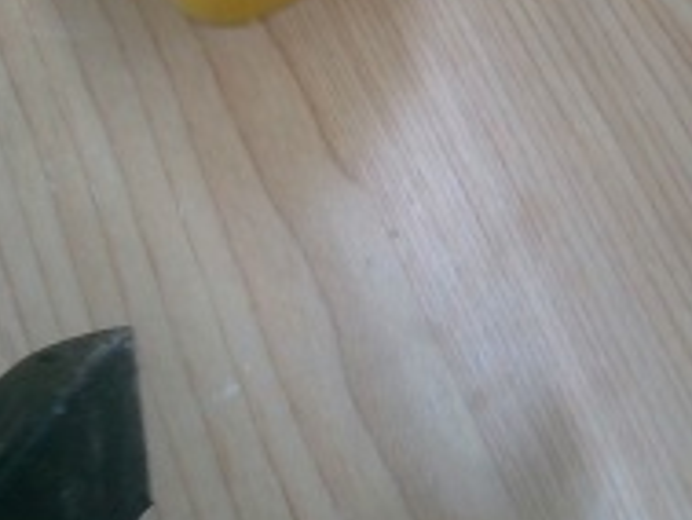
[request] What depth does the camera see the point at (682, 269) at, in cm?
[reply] 15.7 cm
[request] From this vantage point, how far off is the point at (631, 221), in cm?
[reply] 15.9 cm
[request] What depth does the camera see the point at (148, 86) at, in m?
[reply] 0.167 m
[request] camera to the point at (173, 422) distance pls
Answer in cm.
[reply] 14.9 cm
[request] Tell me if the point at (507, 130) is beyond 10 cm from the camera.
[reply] yep
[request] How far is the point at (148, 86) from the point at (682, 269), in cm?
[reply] 11.4 cm
